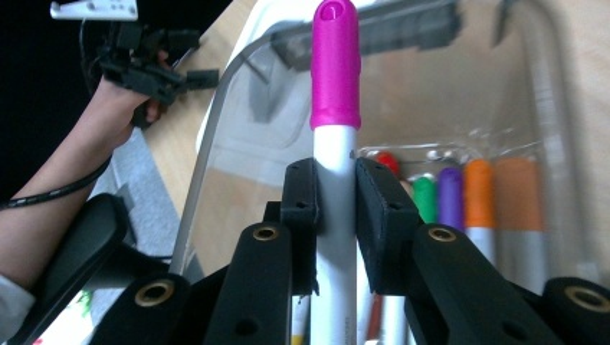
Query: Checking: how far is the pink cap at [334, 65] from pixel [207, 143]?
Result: Around 10.2 cm.
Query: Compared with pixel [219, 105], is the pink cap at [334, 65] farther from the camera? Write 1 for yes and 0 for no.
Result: 0
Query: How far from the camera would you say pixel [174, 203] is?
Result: Around 36.6 cm.
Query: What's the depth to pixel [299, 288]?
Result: Around 8.2 cm.
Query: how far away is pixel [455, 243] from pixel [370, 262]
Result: Around 2.3 cm.
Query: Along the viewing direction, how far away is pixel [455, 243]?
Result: Around 6.7 cm.
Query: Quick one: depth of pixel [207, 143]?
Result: Around 17.9 cm.
